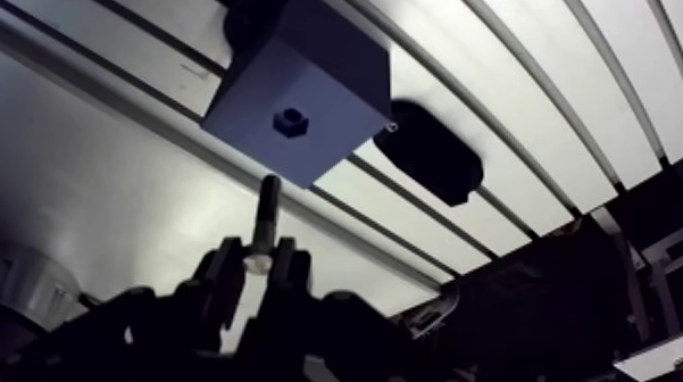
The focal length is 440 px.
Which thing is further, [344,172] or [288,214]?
[288,214]

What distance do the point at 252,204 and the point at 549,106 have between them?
10.03 inches

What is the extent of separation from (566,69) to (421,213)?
182 mm

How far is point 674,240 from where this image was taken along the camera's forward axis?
1.92 metres

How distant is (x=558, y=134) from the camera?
0.992 feet

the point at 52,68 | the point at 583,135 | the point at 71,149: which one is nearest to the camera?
the point at 52,68

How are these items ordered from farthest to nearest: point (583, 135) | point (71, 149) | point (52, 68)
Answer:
1. point (71, 149)
2. point (583, 135)
3. point (52, 68)

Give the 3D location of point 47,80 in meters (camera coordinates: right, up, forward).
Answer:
(-0.227, 0.089, 0.274)

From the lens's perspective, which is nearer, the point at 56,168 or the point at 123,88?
the point at 123,88

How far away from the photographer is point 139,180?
14.15 inches

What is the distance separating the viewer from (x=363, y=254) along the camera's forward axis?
421 mm

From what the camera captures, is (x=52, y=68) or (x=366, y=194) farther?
(x=366, y=194)

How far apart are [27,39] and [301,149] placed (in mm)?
244

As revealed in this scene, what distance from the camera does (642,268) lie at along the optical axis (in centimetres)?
213.8

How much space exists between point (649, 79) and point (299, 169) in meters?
0.26

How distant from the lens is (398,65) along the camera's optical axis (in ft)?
0.90

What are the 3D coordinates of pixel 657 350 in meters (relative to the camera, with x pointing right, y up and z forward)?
(1.083, -0.530, 1.124)

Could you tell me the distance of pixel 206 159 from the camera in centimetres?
34.3

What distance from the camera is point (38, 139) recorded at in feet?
1.06

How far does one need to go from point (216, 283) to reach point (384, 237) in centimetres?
29.1

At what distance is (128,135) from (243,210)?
122mm

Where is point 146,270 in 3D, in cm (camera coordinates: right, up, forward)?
(-23.5, -9.3, 48.1)

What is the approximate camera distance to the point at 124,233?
426 mm
